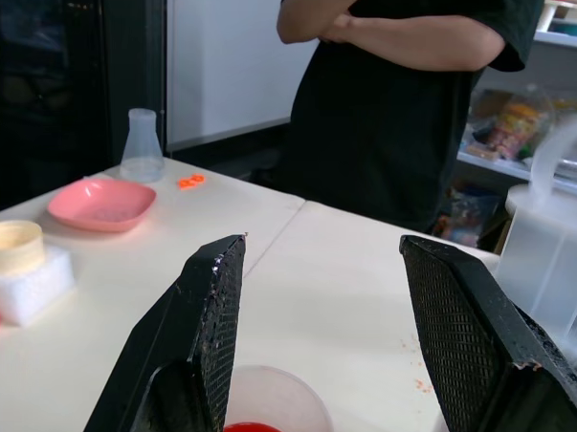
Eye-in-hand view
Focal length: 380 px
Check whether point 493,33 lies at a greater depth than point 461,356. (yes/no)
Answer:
yes
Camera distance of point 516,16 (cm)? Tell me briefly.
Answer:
About 61.9 centimetres from the camera.
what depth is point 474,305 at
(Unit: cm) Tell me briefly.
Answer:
About 6.7 centimetres.
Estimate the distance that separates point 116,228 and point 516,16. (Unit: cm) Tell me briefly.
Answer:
Best guess: 72.2 centimetres.
